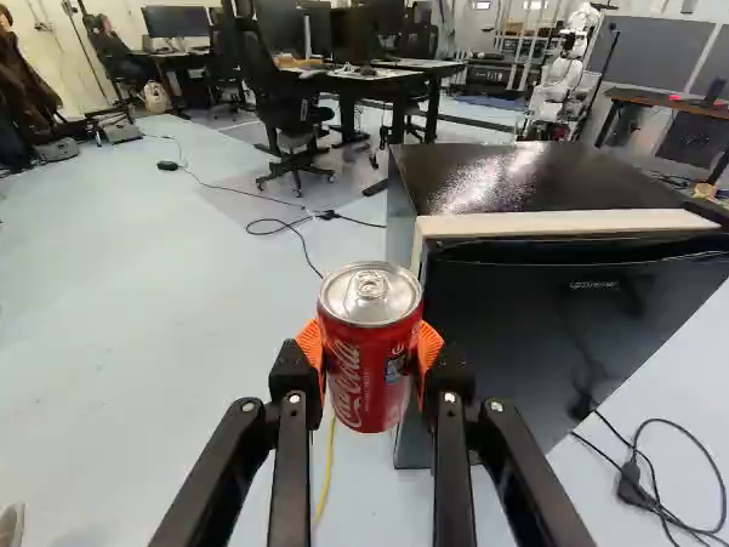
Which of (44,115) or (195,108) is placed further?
(195,108)

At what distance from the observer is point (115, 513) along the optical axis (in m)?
0.755

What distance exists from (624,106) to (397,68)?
207.9 centimetres

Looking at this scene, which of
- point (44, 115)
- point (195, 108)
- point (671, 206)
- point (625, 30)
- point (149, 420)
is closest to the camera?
point (671, 206)

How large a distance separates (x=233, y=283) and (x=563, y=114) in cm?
312.0

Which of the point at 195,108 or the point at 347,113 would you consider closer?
the point at 347,113

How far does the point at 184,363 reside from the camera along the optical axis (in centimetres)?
113.1

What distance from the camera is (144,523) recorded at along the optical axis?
74.0 centimetres

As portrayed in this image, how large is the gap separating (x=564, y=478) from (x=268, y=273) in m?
1.469

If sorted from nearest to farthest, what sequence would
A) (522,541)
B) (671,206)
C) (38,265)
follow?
(522,541) < (671,206) < (38,265)

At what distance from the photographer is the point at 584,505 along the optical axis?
0.776 metres

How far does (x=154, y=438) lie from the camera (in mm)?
911

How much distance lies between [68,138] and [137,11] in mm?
2425

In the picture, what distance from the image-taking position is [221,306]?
4.494ft

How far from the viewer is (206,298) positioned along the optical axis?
1410mm

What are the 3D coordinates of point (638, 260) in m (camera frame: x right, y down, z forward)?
(0.378, -0.018, 0.388)

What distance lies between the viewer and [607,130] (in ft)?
8.488

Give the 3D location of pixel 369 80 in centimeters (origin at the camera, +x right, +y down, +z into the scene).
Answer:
(2.9, -113.8, 174.1)

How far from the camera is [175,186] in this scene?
8.114 ft

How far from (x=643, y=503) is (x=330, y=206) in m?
2.092

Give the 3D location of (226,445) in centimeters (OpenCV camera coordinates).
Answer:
(-5.1, 6.4, 10.6)

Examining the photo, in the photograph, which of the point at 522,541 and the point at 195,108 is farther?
the point at 195,108

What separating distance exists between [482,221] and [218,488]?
1.339 feet
